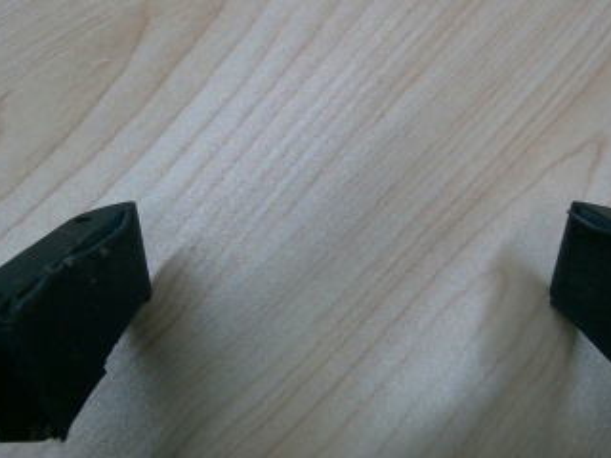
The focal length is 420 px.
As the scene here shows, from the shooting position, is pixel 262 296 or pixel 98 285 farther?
pixel 262 296

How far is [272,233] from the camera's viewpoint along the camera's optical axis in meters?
0.10

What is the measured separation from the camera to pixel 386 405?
0.283ft

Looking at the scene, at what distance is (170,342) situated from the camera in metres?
0.09

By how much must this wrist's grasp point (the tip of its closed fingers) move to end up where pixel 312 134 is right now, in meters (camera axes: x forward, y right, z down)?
(0.004, -0.007, -0.021)

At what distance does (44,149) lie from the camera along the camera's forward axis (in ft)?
0.37

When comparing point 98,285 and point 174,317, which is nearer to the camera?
point 98,285

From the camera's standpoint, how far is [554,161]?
107 millimetres

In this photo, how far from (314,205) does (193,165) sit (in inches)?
1.32

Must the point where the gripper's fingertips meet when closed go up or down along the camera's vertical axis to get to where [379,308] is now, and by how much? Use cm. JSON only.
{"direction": "down", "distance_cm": 2.3}

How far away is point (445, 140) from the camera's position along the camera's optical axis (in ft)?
0.36

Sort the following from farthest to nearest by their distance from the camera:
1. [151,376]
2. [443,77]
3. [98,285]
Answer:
1. [443,77]
2. [151,376]
3. [98,285]

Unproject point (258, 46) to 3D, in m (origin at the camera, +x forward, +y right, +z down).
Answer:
(0.124, -0.014, -0.054)

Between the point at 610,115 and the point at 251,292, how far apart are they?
4.31 inches

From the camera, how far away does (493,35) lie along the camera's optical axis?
0.406ft

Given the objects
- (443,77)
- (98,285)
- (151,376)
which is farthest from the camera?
(443,77)

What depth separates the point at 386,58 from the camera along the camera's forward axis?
121mm

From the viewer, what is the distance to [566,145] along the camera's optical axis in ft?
0.36

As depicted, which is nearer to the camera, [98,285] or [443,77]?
[98,285]

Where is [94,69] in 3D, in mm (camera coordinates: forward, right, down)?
(122, -61, -46)

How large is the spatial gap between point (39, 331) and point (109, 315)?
0.62 inches

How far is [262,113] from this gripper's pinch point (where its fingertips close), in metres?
0.04

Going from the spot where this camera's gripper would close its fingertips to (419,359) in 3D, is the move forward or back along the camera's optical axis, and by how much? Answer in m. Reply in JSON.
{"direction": "back", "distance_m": 0.018}

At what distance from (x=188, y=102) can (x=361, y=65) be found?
2.00 inches

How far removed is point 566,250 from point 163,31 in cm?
12.4

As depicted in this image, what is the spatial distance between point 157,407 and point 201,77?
8.7 cm

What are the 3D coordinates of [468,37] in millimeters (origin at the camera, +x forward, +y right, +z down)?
(124, 50, -58)
